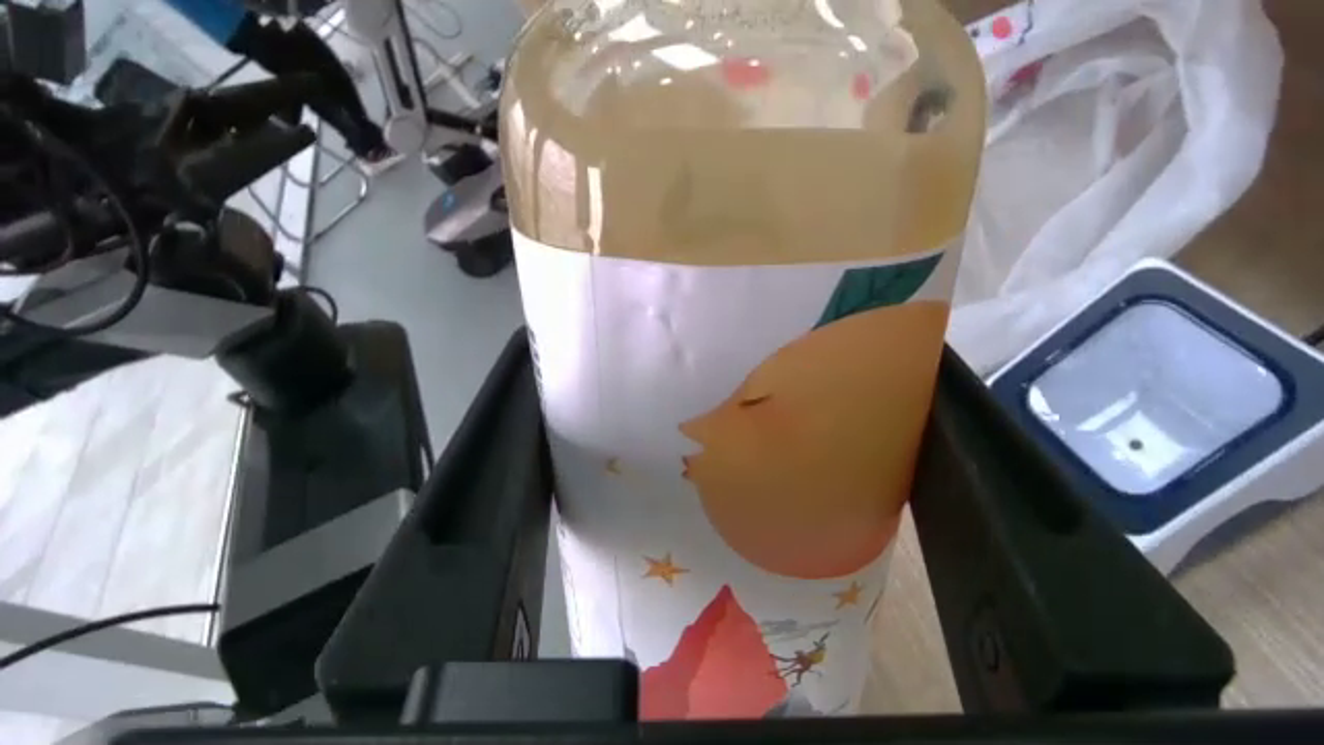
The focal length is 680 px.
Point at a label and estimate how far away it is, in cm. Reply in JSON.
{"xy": [737, 379], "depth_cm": 7.7}
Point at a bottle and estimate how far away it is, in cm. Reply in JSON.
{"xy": [741, 135], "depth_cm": 6.7}
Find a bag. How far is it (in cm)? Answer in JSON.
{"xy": [1132, 81], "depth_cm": 38.7}
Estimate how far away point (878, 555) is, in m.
0.102
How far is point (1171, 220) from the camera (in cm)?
32.6
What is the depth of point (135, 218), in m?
0.398
